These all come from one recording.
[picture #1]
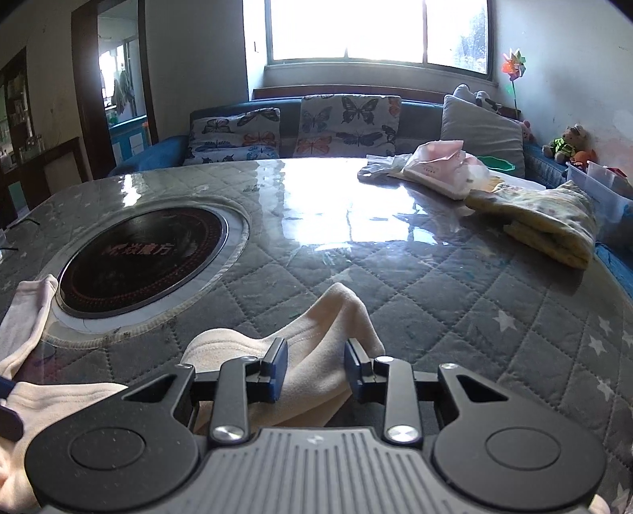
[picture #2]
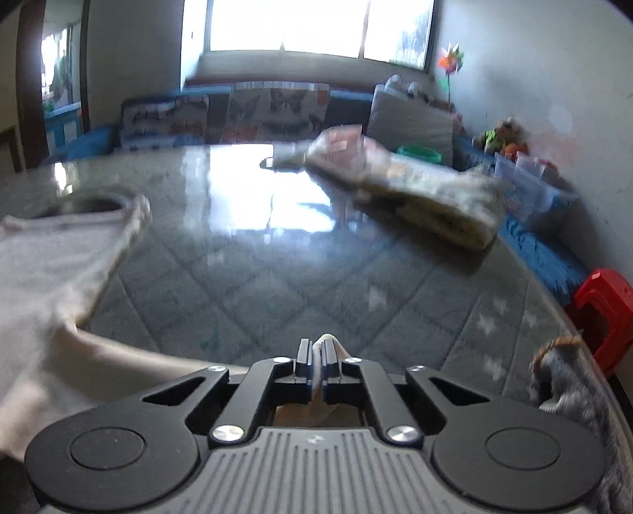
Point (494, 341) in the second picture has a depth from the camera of 0.7 feet.
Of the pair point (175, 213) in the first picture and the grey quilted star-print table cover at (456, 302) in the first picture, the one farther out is point (175, 213) in the first picture.
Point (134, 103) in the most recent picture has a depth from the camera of 5.0 feet.
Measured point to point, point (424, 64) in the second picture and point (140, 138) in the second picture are 8.3 feet apart.
